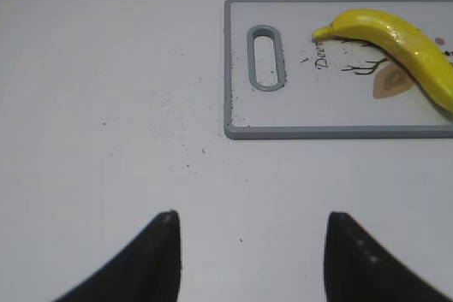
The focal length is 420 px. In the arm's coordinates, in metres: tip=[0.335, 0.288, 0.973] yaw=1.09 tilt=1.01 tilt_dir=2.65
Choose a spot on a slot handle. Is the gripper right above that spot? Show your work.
Slot handle: pixel (265, 56)
Where the gripper would land: below the picture
Error right in the picture: about 0.023 m
Error up in the picture: about 0.324 m
Picture right, in the arm's axes = (cos(yaw), sin(yaw)) = (cos(1.09), sin(1.09)) = (0.462, 0.887)
Picture up, in the arm's axes = (-sin(yaw), cos(yaw)) = (-0.887, 0.462)
Move = error right * picture right + error up * picture up = 0.023 * (0.462, 0.887) + 0.324 * (-0.887, 0.462) = (-0.277, 0.170) m
Target = tip + move = (0.335, 0.288) + (-0.277, 0.170) = (0.058, 0.458) m
Distance to move = sqrt((-0.277)^2 + 0.170^2) = 0.325 m
Lined up (within 0.02 m)? 0.325 >= 0.02, so no
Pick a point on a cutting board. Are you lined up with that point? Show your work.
Cutting board: pixel (243, 122)
Where the gripper would land: below the picture
Error right in the picture: about -0.002 m
Error up in the picture: about 0.220 m
Picture right, in the arm's axes = (cos(yaw), sin(yaw)) = (cos(1.09), sin(1.09)) = (0.462, 0.887)
Picture up, in the arm's axes = (-sin(yaw), cos(yaw)) = (-0.887, 0.462)
Move = error right * picture right + error up * picture up = -0.002 * (0.462, 0.887) + 0.220 * (-0.887, 0.462) = (-0.196, 0.100) m
Target = tip + move = (0.335, 0.288) + (-0.196, 0.100) = (0.139, 0.388) m
Distance to move = sqrt((-0.196)^2 + 0.100^2) = 0.220 m
Lined up (within 0.02 m)? 0.220 >= 0.02, so no
